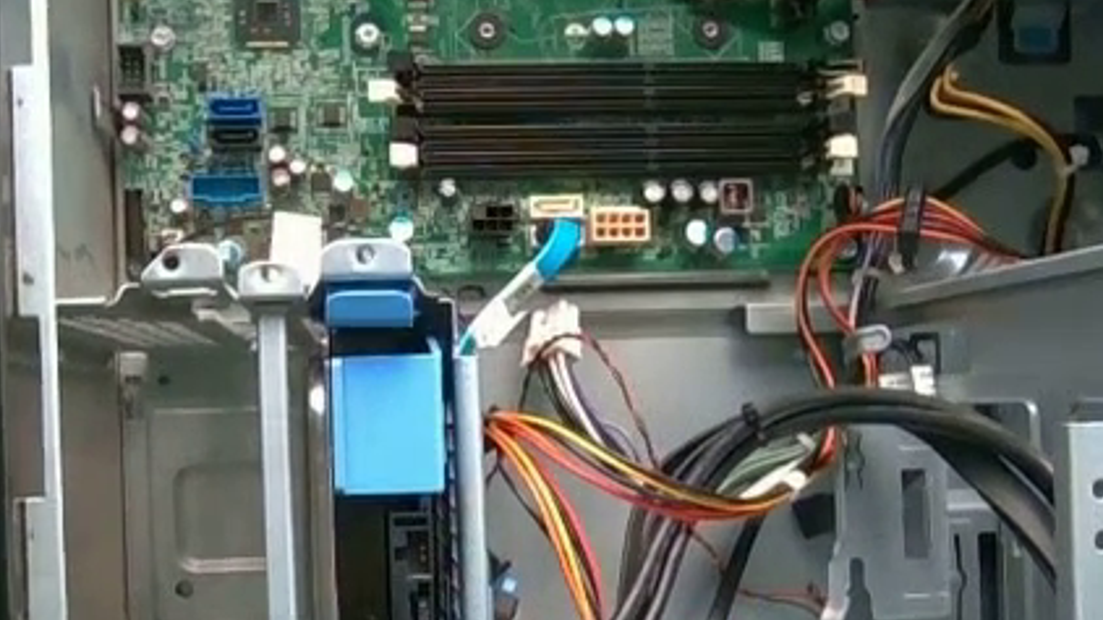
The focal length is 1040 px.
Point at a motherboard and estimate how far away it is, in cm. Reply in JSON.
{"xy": [429, 17], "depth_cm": 34.3}
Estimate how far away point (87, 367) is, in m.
0.301
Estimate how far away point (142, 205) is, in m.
0.334
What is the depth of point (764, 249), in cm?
35.0
